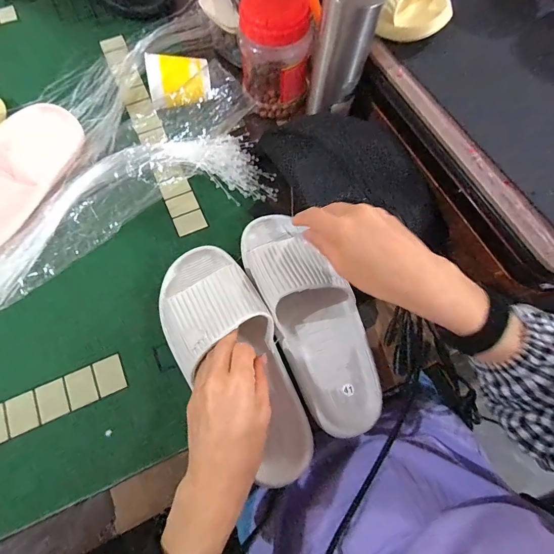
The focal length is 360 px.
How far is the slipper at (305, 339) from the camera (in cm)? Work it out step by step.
Edge pixels: (269, 215), (366, 432)
Physical size across the view ≈ 26.0 cm
Size in the image = √((366 - 269)² + (432 - 215)²) = 238 px
Depth = focal length × physical size / size in the image = 360 × 26.0 / 238 = 39.3 cm
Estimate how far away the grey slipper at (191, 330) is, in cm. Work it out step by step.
Edge pixels: (179, 257), (298, 477)
Physical size across the view ≈ 26.1 cm
Size in the image = √((298 - 179)² + (477 - 257)²) = 250 px
Depth = focal length × physical size / size in the image = 360 × 26.1 / 250 = 37.6 cm
